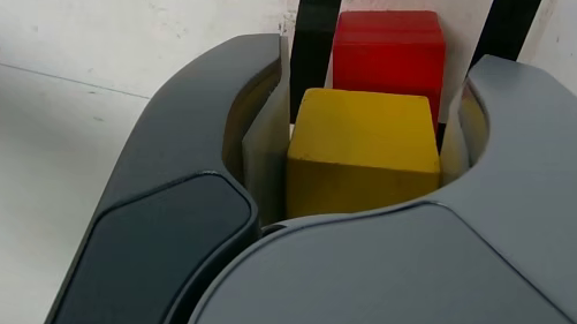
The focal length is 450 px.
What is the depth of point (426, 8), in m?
0.19
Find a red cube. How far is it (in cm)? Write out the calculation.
Position in the image: (389, 60)
Opposite edges: (331, 60), (444, 72)
Apparent size = √((444 - 331)² + (72 - 60)²) = 114 px
Actual size ≈ 4.0 cm
Distance = focal length · actual size / apparent size = 450 · 4.0 / 114 = 15.8 cm
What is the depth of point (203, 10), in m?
0.21
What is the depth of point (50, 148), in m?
0.27
